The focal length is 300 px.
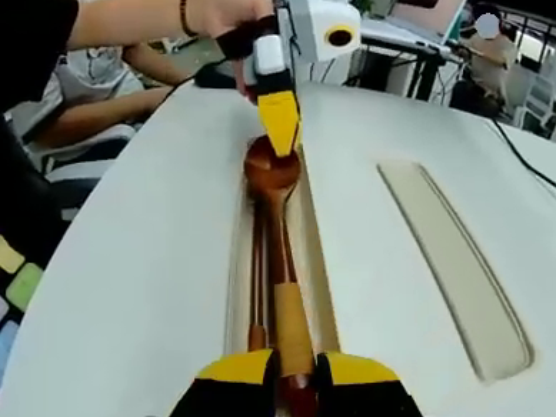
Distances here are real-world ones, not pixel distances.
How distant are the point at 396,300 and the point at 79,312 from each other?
19.9 centimetres

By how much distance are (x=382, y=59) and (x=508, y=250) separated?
2233 millimetres

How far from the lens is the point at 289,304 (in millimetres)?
134

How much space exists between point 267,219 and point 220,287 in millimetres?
61

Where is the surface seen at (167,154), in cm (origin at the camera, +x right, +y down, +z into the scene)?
(-11.0, -5.4, 28.4)

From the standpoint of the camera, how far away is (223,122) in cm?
34.8

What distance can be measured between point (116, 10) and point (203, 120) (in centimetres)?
19.2

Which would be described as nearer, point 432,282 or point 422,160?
point 432,282

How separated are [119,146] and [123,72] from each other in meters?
0.221

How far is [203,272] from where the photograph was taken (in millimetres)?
182

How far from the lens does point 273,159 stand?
23.7cm

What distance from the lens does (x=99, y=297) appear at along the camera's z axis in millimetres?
157

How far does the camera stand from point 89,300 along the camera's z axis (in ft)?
0.506

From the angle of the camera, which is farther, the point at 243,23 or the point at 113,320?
the point at 243,23

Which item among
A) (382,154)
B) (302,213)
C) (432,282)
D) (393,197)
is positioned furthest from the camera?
(382,154)

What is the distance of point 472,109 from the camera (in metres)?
1.728

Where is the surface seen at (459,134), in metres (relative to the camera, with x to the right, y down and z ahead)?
(0.291, -0.122, 0.413)

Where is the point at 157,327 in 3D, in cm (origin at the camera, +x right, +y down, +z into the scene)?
(-6.8, 6.5, 14.9)

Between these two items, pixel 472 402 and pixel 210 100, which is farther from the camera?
pixel 210 100

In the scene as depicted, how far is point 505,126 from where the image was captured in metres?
0.521

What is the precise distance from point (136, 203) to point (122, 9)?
0.835ft

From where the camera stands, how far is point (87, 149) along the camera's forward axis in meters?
0.520

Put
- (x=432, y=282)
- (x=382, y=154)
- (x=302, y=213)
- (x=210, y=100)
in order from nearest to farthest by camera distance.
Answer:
(x=432, y=282) < (x=302, y=213) < (x=382, y=154) < (x=210, y=100)
